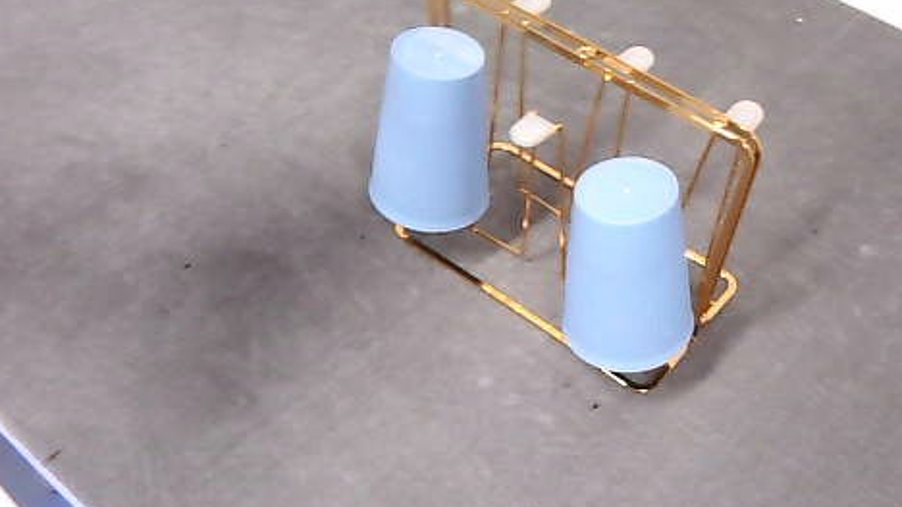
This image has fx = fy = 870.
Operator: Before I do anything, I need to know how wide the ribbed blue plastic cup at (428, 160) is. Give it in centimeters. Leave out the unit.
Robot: 6.6
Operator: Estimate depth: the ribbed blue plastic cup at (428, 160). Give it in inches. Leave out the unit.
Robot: 20.5
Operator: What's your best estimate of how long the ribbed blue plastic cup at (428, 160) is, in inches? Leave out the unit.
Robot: 4.7
